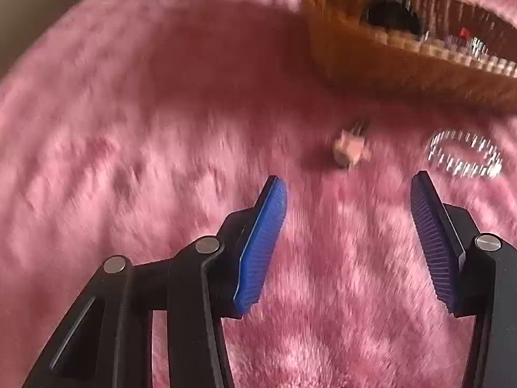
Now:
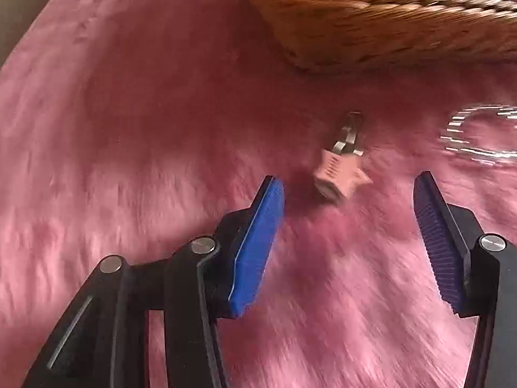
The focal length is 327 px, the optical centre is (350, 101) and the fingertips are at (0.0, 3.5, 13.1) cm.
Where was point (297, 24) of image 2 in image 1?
[337, 44]
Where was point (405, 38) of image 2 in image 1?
[409, 73]
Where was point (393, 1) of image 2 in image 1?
[406, 44]
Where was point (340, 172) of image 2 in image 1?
[350, 149]
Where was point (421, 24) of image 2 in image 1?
[423, 64]
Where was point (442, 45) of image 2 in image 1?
[434, 83]
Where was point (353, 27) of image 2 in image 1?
[375, 56]
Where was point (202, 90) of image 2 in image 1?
[253, 78]
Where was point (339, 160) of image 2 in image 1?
[350, 142]
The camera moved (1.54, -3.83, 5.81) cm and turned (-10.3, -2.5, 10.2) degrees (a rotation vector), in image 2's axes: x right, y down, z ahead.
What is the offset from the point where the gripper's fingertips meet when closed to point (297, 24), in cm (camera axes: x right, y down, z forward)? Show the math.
Match in image 1: (337, 44)
Lens distortion: small
Without the rotation = (337, 44) rotated by (10.3, 2.5, -10.2) degrees = (335, -17)
Shift in y = -17 - 24 = -41 px
Pixels from centre = -17 - 101 = -118 px
Depth = (focal length * move down - pixels from centre * move ahead) / shift = (327 * (-3.83) - (-118) * 5.81) / (-41) = (-1252.41 - (-685.58)) / (-41) = -566.83 / (-41) = 13.8 cm
Right of the camera = (x - centre x) * depth / focal length = (297 - 350) * 13.8 / 327 = -2.2 cm
Down from the camera = (y - centre y) * depth / focal length = (24 - 101) * 13.8 / 327 = -3.2 cm
From the fingertips = (right, down, depth) - fingertips = (-2.2, -3.2, 13.8) - (0.0, 3.5, 13.1) = (-2.2, -6.7, 0.7) cm
Between the fingers? no
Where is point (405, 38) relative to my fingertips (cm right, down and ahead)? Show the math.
Match in image 1: (409, 73)
Lens distortion: small
Without the rotation = (409, 73) rotated by (10.3, 2.5, -10.2) degrees = (415, 0)
Shift in y = 0 - 38 = -38 px
Pixels from centre = 0 - 101 = -101 px
Depth = (focal length * move down - pixels from centre * move ahead) / shift = (327 * (-3.83) - (-101) * 5.81) / (-38) = (-1252.41 - (-586.81)) / (-38) = -665.6 / (-38) = 17.5 cm
Right of the camera = (x - centre x) * depth / focal length = (405 - 350) * 17.5 / 327 = 2.9 cm
Down from the camera = (y - centre y) * depth / focal length = (38 - 101) * 17.5 / 327 = -3.4 cm
From the fingertips = (right, down, depth) - fingertips = (2.9, -3.4, 17.5) - (0.0, 3.5, 13.1) = (2.9, -6.9, 4.4) cm
Between the fingers? no
